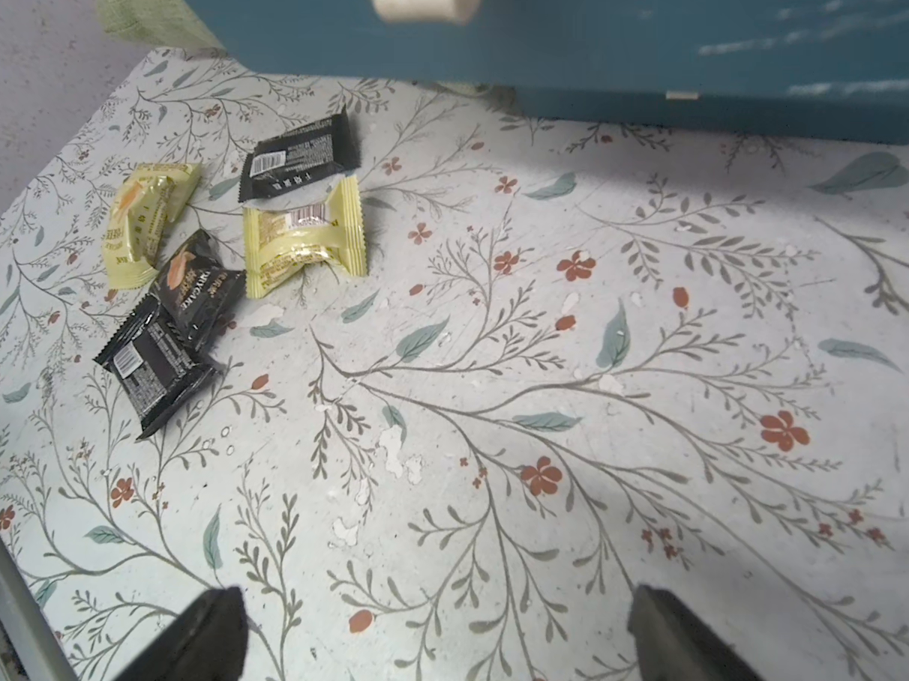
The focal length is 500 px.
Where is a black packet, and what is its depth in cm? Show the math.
Position in the image: (314, 151)
Edge pixels: (240, 176), (353, 138)
Size in pixels = √((353 - 240)² + (176 - 138)²) = 119 px
Real size ≈ 8.6 cm
Distance from the camera = focal length · real size / size in pixels = 500 · 8.6 / 119 = 36.1 cm
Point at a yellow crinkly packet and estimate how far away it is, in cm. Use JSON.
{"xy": [314, 233], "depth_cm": 28.3}
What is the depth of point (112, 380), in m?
0.333
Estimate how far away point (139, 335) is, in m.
0.317
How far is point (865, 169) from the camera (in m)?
0.214
